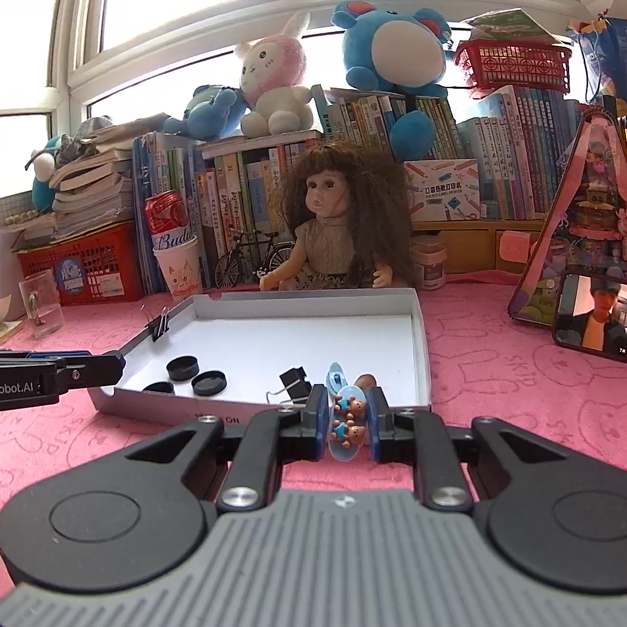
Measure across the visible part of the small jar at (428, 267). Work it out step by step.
Real size ≈ 8.0 cm
Opposite edges: (428, 235), (428, 289)
Size in pixels = 289 - 235 = 54 px
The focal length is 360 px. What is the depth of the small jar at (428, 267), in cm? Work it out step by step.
Distance = focal length × real size / size in pixels = 360 × 8.0 / 54 = 53.3 cm
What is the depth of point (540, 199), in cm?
53.7
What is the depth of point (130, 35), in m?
0.611
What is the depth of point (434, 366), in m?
0.330
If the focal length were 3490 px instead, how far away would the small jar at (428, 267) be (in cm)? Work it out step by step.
Distance = focal length × real size / size in pixels = 3490 × 8.0 / 54 = 517.0 cm
